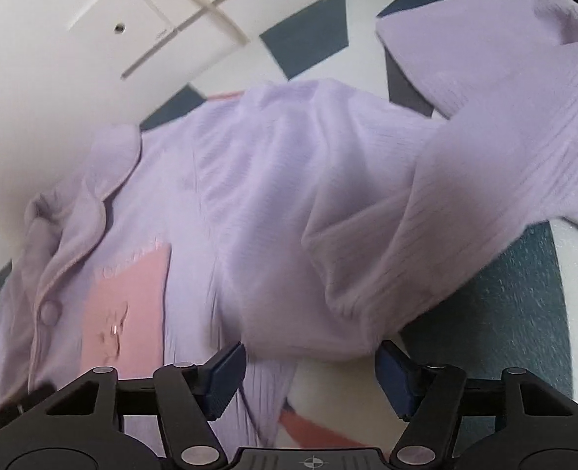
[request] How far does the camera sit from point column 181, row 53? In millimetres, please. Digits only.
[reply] 376
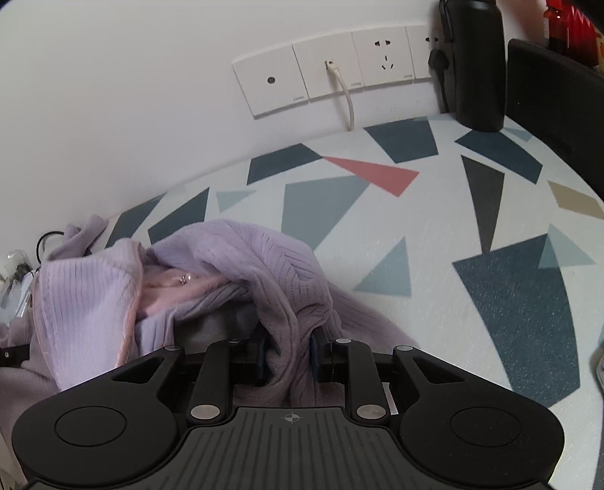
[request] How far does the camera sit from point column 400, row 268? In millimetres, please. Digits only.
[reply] 225
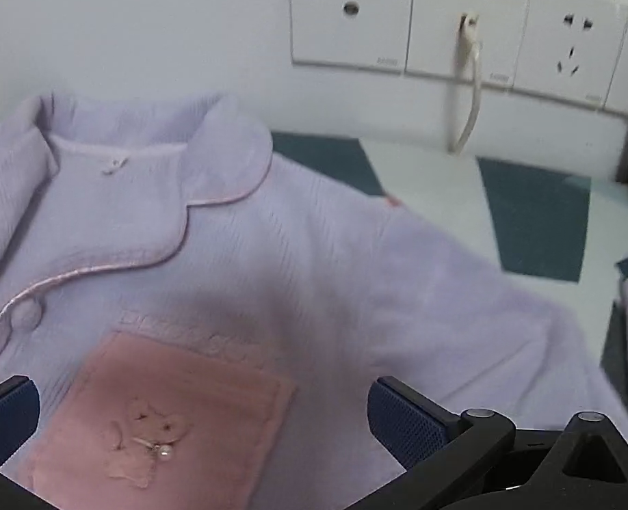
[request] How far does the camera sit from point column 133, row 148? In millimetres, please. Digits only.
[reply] 373
